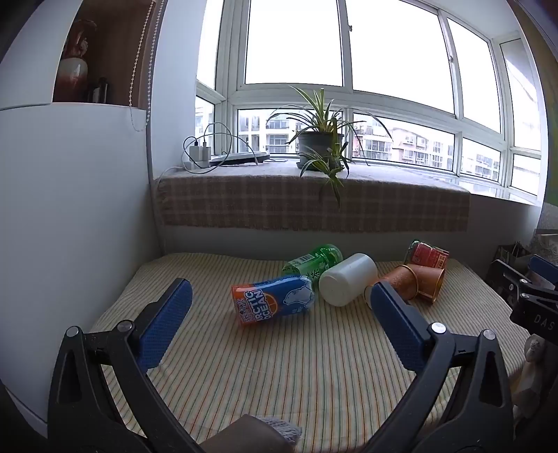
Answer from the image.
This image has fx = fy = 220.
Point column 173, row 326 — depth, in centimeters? 8.4 cm
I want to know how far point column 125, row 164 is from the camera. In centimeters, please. 39.1 cm
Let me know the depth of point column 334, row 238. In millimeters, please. 531 mm
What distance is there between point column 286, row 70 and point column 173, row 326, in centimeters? 131.8 cm
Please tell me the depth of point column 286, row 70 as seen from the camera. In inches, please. 40.2 in
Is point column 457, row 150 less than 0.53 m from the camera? No
